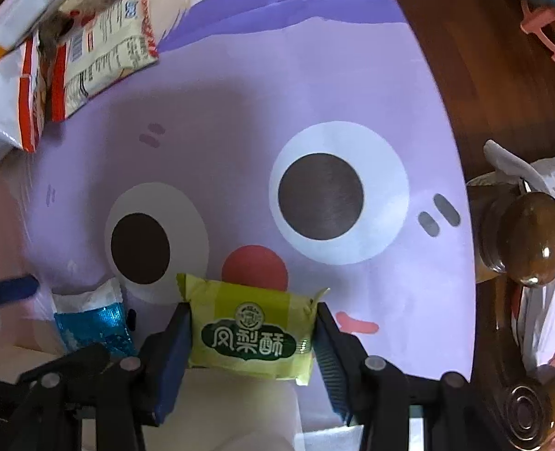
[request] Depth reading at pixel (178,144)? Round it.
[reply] Somewhere near 5 inches.
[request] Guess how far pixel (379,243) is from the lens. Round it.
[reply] Depth: 5 inches.
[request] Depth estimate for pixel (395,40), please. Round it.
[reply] 4 inches, roughly.
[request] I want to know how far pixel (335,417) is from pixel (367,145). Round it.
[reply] Approximately 6 inches.
